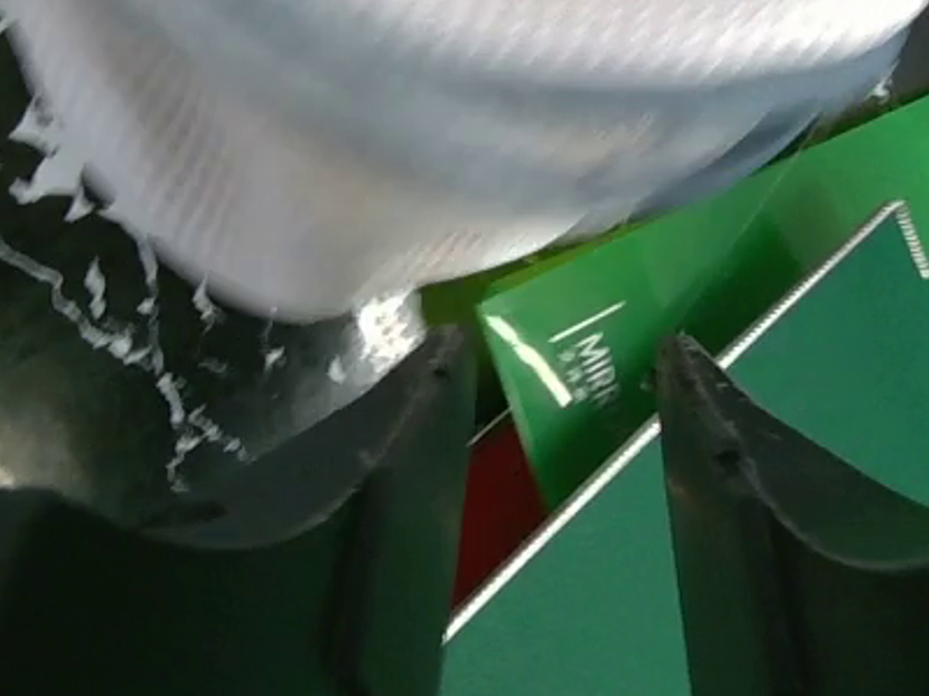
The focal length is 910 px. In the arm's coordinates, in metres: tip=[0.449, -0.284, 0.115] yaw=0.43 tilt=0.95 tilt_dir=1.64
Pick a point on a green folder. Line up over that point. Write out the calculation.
Green folder: at (566, 671)
Where the gripper would land: (405, 303)
Error right in the image ≈ 0.022 m
Error up in the image ≈ -0.077 m
Image right, in the arm's axes = (cos(yaw), sin(yaw)) = (cos(0.43), sin(0.43)) = (0.909, 0.417)
Image up, in the arm's axes = (-sin(yaw), cos(yaw)) = (-0.417, 0.909)
Move = error right × image right + error up × image up = 0.022 × (0.909, 0.417) + (-0.077) × (-0.417, 0.909) = (0.052, -0.061) m
Target = tip + move = (0.449, -0.284) + (0.052, -0.061) = (0.501, -0.345) m
Distance to move = √(0.052² + (-0.061)²) = 0.080 m
Lined up already (within 0.02 m)? 0.080 ≥ 0.02, so no
